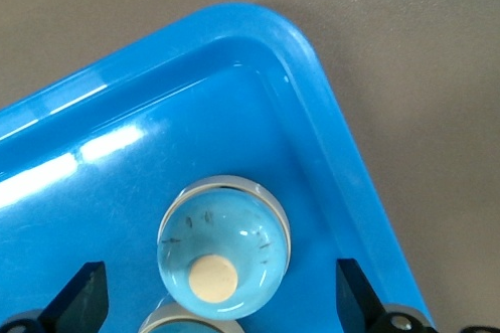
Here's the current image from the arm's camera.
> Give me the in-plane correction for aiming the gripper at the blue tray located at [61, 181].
84 millimetres left / 26 millimetres up.
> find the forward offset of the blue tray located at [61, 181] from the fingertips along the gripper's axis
40 millimetres.
